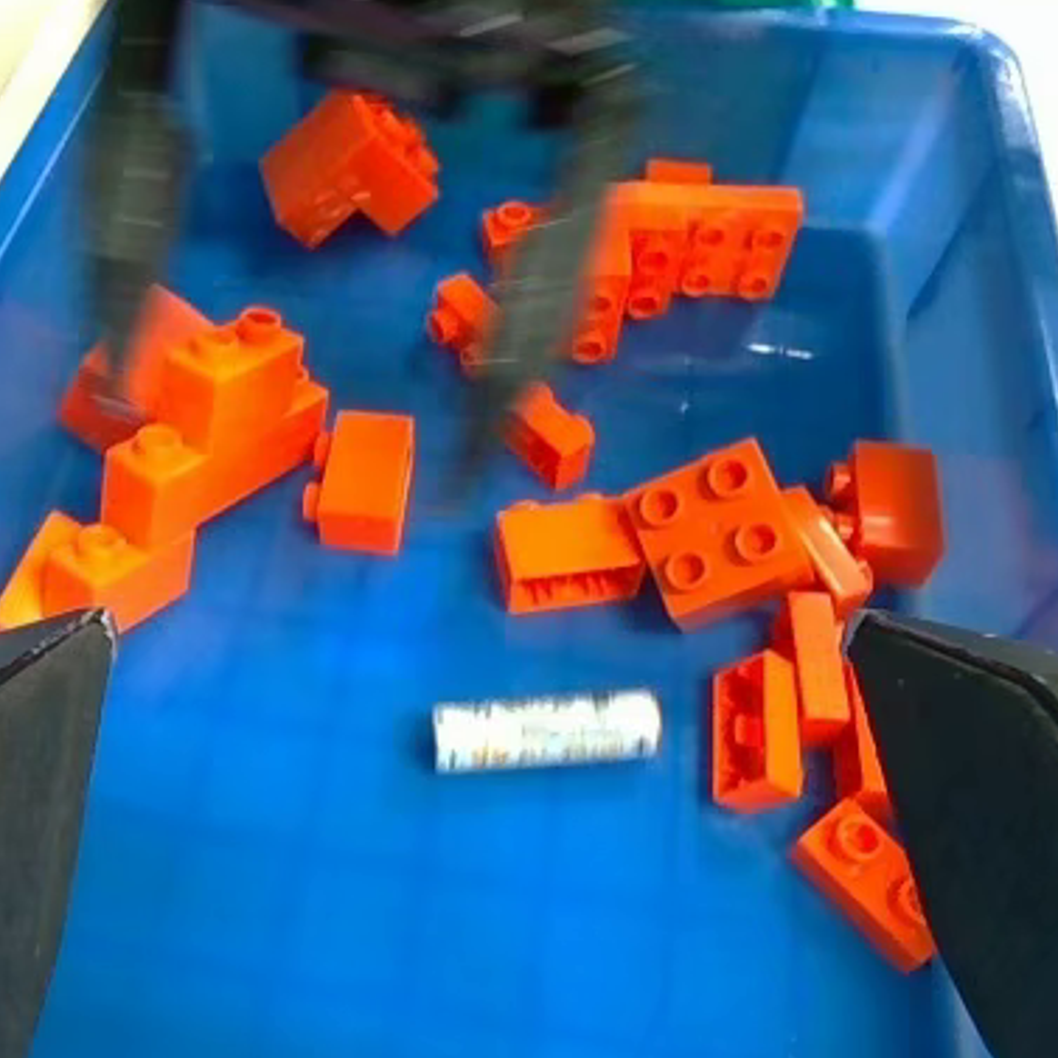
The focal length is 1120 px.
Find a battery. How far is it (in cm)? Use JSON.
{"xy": [545, 733], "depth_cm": 21.2}
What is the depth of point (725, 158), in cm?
30.4
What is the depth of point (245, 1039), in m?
0.193
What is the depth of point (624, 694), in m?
0.218
